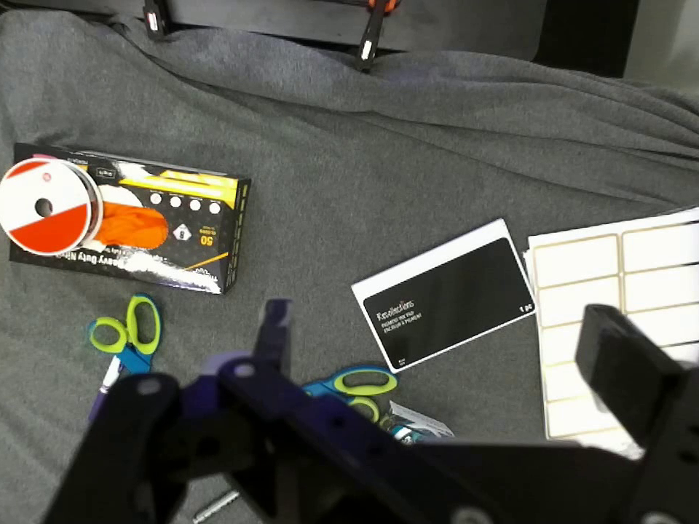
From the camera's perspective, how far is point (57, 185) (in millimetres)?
587

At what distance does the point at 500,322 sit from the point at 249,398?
596 millimetres

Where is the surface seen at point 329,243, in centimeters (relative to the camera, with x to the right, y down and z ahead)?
(-2.4, -2.2, 64.5)

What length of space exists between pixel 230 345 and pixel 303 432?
603 mm

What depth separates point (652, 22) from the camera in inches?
42.17

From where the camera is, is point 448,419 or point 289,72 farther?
point 448,419

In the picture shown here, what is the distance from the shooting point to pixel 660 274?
0.661 metres

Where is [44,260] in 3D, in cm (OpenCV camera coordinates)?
(-36.2, -0.1, 62.9)

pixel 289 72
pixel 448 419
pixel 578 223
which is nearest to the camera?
pixel 289 72

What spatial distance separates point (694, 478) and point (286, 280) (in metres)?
0.588

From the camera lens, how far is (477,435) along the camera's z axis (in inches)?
27.51

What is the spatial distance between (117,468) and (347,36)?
0.652 meters

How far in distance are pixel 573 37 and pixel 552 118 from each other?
603mm

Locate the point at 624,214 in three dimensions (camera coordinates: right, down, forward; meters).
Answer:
(0.330, -0.057, 0.647)

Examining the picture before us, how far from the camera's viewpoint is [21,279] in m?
0.649

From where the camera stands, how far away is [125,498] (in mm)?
78

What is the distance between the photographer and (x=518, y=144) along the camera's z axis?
2.052 feet

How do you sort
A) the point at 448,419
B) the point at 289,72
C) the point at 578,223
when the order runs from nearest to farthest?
the point at 289,72 → the point at 578,223 → the point at 448,419

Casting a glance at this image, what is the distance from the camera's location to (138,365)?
65.5 cm

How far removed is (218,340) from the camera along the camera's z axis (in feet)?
2.190

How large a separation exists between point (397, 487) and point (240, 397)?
42mm

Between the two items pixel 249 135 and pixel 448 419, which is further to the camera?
pixel 448 419

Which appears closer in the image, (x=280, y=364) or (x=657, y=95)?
(x=280, y=364)
